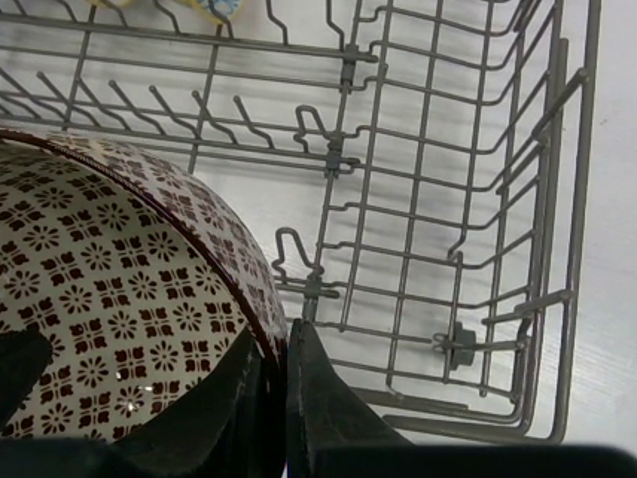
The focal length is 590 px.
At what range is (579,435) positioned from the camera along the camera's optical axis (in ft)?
1.440

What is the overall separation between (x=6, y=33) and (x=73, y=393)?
1.366 ft

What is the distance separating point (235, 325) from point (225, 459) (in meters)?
0.108

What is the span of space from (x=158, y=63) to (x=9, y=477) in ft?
1.577

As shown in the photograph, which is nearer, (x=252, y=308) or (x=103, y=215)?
(x=252, y=308)

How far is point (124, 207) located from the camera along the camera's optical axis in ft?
0.551

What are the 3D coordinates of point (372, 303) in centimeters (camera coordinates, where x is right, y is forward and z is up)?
(4.0, 43.7, -4.8)

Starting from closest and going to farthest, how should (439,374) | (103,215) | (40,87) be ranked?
(103,215)
(439,374)
(40,87)

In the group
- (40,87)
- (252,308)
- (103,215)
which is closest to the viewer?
(252,308)

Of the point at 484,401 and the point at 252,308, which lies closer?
the point at 252,308

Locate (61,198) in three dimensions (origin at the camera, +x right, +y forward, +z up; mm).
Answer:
(-73, 164, 11)

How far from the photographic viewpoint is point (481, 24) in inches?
18.56

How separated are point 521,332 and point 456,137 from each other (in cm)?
19.9

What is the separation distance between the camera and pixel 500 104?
466 mm

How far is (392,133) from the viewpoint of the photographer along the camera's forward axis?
1.444 ft

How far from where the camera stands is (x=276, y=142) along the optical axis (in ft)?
1.511

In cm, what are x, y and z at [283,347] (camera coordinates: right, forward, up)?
(-0.7, 12.5, -2.3)

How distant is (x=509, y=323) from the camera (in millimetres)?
448

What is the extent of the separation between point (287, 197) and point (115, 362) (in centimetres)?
28.0

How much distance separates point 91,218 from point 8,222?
0.023m

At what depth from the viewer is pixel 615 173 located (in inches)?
18.51

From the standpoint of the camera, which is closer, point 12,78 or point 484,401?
point 484,401

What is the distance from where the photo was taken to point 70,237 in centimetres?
17.5
